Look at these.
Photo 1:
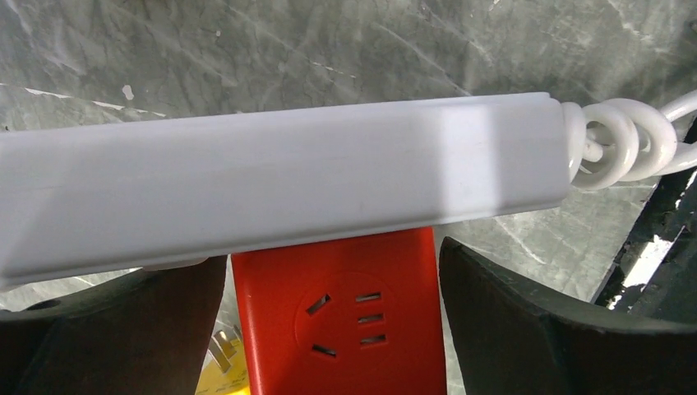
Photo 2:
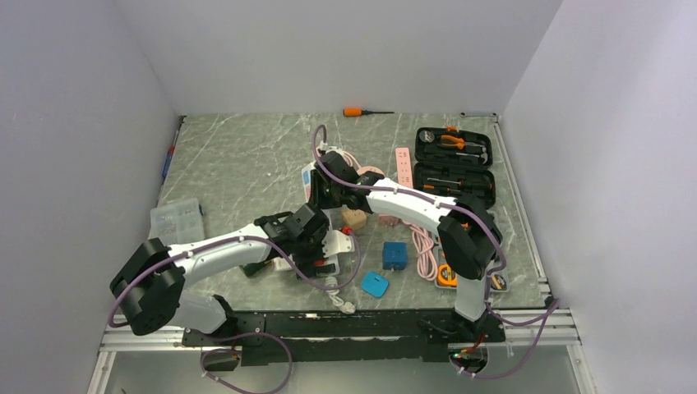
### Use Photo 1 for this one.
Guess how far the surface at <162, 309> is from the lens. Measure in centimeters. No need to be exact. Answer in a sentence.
The camera is 9 centimeters from the surface at <162, 309>.

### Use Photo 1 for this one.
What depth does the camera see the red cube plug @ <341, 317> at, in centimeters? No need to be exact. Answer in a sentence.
That's 10 centimeters.

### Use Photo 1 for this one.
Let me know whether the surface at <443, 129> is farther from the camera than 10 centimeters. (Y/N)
N

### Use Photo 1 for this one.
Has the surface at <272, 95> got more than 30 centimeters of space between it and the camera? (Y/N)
N

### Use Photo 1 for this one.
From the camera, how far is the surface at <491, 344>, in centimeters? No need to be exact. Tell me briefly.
Roughly 9 centimeters.

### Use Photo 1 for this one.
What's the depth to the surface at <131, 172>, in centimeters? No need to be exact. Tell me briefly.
7 centimeters or so.

